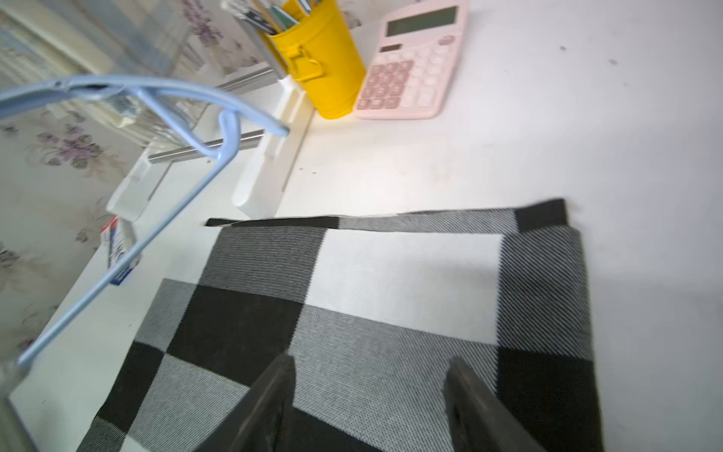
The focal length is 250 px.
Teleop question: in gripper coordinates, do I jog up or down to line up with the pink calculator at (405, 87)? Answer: Up
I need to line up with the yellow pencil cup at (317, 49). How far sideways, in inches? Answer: 2.2 in left
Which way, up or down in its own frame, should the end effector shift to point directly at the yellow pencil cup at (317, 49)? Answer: Up
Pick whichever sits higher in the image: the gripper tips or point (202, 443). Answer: The gripper tips
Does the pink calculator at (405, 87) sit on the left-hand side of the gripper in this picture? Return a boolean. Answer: False
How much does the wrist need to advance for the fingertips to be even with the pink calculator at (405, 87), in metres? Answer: 0.283 m
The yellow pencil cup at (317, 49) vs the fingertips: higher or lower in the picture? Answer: Higher
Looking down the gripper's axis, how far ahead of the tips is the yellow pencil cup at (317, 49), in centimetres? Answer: 28.1 cm
